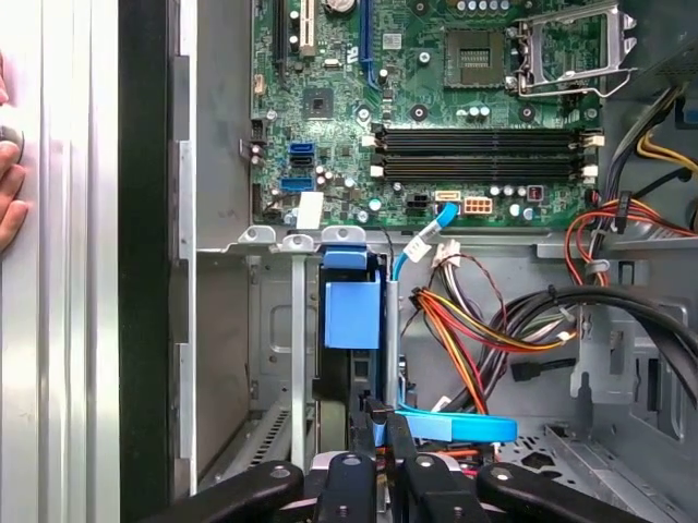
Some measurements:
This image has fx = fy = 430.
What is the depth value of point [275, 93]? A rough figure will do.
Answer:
31 centimeters
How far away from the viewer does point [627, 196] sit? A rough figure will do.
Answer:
27 centimeters
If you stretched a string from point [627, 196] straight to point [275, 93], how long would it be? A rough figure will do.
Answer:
25 centimeters
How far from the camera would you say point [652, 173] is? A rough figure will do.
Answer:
31 centimeters
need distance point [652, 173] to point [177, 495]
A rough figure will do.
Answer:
35 centimeters
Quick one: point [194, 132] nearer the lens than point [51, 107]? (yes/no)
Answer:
Yes
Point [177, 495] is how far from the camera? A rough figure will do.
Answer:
17 centimeters
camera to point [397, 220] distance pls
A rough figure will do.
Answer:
31 centimeters
